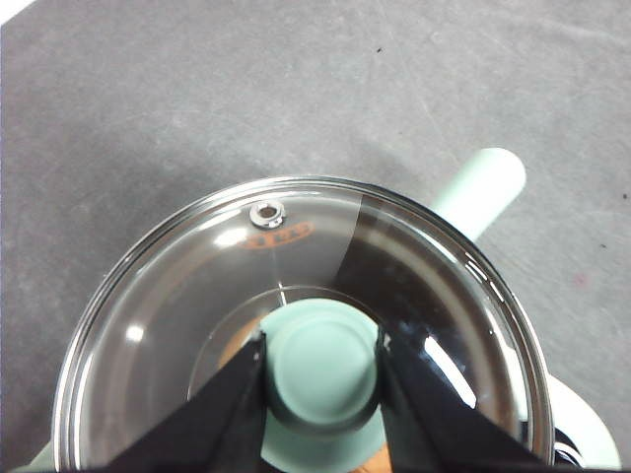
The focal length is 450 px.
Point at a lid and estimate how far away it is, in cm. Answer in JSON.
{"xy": [266, 245], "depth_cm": 17.8}
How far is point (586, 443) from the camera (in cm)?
24.2
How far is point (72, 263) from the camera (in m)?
0.323
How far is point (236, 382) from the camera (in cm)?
9.2
